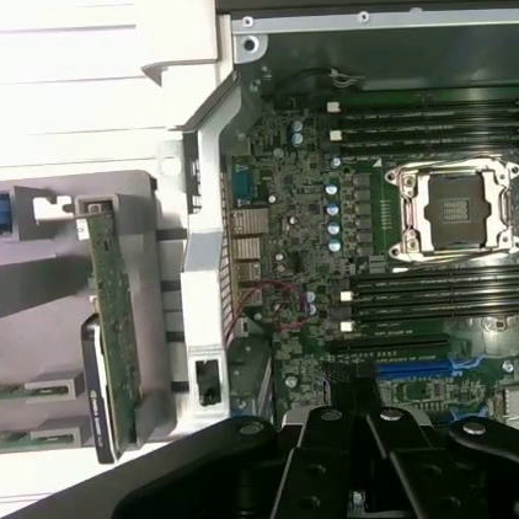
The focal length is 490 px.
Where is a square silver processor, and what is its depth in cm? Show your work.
Pixel: (455, 202)
Opposite edges: (402, 212), (510, 207)
Size in the image = √((510 − 402)² + (212 − 207)²) = 108 px
Real size ≈ 8.1 cm
Distance = focal length × real size ÷ size in the image = 490 × 8.1 ÷ 108 = 36.8 cm
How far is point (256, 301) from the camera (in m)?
0.34
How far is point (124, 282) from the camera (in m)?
0.34
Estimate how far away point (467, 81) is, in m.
0.35
